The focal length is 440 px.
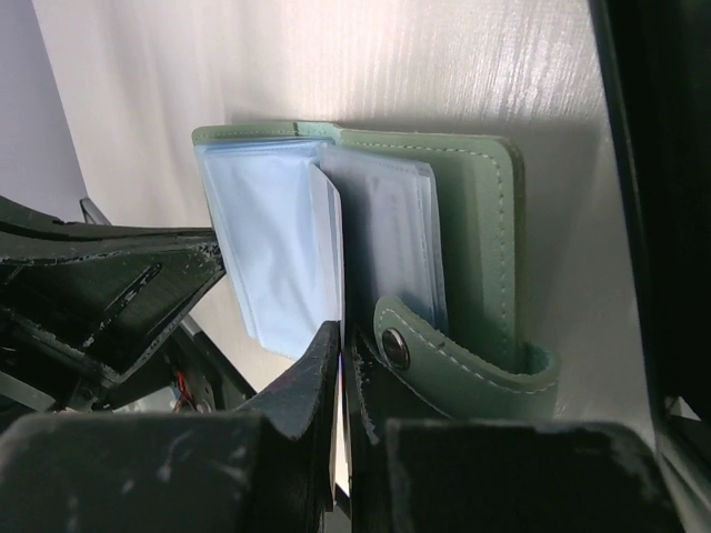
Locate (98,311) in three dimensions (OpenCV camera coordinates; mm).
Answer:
(-114, 18, 192)

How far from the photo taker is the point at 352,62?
0.409 feet

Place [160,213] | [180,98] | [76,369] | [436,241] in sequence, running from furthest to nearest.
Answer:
[160,213] > [180,98] > [76,369] > [436,241]

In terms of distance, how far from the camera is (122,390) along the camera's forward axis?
0.361m

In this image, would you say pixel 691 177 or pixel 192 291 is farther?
pixel 192 291

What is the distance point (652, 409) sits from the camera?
0.294ft

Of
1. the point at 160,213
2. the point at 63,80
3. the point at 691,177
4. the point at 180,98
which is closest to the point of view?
the point at 691,177

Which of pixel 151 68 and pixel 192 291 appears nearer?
pixel 192 291

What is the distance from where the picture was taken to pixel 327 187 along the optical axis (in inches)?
4.93

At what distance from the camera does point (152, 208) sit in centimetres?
33.3

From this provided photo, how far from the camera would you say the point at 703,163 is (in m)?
0.070

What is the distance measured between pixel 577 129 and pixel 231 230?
0.135 meters

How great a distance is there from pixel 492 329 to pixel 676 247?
0.122ft

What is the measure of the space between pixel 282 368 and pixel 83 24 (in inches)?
11.80

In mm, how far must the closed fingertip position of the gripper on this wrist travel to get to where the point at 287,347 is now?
46

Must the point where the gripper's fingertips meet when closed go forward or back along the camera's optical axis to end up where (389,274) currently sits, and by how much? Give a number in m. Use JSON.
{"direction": "back", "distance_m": 0.033}

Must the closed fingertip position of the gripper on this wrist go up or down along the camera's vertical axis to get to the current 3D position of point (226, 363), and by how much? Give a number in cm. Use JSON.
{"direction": "down", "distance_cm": 4.9}

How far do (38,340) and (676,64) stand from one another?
0.226m

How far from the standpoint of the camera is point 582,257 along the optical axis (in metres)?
0.091

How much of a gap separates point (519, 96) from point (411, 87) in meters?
0.031

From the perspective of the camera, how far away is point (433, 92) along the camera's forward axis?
0.350ft

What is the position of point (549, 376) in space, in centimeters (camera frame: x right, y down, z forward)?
(3.9, 2.1, 8.7)

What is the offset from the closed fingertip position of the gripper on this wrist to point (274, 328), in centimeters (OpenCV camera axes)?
(-3.1, 0.5, 3.8)

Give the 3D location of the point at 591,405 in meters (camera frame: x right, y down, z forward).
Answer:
(0.055, 0.032, 0.101)

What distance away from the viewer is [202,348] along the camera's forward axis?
1.117 ft

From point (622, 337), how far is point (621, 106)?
46 mm

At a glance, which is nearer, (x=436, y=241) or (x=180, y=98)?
(x=436, y=241)
